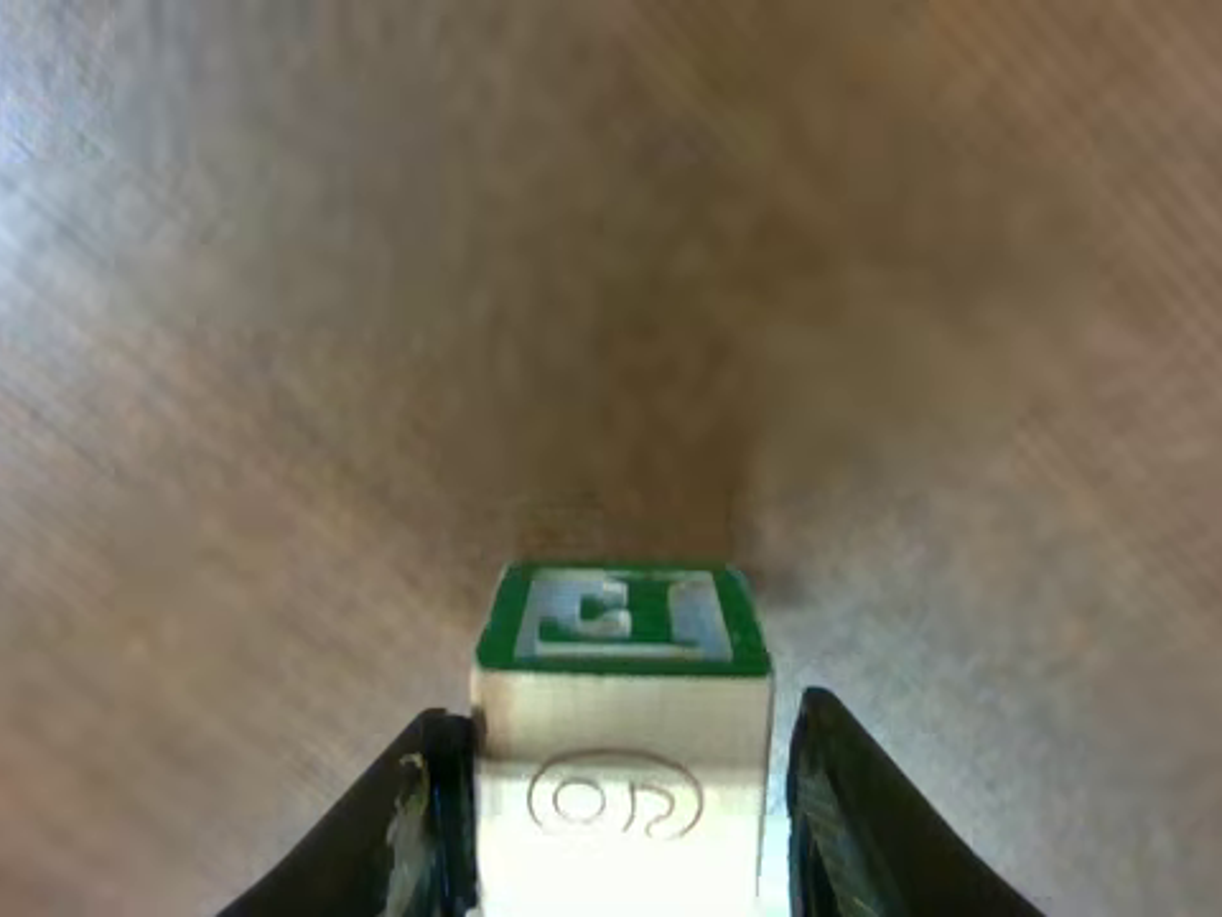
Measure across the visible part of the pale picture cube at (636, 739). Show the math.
Actual size ≈ 2.9 cm
Opposite edges: (482, 739), (767, 739)
Size in pixels = 767 - 482 = 285 px
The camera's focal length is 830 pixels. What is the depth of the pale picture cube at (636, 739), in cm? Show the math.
Depth = focal length * actual size / size in pixels = 830 * 2.9 / 285 = 8.4 cm
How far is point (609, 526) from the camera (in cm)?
11.0
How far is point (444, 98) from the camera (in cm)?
9.7
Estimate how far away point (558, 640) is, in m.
0.088
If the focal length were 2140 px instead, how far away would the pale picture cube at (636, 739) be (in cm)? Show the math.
Depth = focal length * actual size / size in pixels = 2140 * 2.9 / 285 = 21.8 cm
